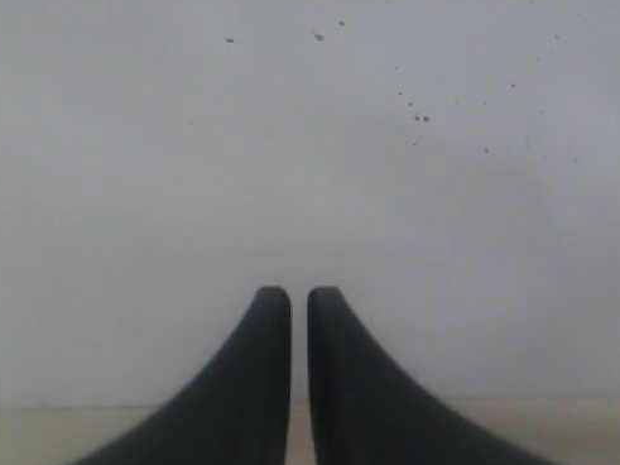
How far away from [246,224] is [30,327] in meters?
0.25

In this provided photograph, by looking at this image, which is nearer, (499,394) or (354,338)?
(354,338)

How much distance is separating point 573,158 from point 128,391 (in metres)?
0.52

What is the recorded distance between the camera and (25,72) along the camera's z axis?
56.2cm

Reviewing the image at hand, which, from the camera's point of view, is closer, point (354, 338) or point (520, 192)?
point (354, 338)

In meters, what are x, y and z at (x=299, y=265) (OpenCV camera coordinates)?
(-0.010, 0.034, 0.643)

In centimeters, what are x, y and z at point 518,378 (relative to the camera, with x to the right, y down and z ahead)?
(22.8, 15.9, 70.3)

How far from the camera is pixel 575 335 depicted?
2.249ft

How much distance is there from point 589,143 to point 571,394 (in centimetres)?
28.5

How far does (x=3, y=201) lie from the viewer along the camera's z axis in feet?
1.99

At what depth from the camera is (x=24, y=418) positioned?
0.70 meters

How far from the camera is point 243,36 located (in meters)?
0.56

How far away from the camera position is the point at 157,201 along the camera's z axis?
2.008 feet

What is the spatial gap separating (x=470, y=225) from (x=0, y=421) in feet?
1.80

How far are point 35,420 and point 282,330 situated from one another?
0.69 meters

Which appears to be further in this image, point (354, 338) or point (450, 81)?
point (450, 81)

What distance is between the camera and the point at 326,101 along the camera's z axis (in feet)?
1.91

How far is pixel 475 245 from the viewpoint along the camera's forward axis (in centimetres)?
64.4

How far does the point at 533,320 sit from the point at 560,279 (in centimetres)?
5.2

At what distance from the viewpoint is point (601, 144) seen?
609mm

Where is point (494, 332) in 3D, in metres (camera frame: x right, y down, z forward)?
(0.198, 0.107, 0.683)
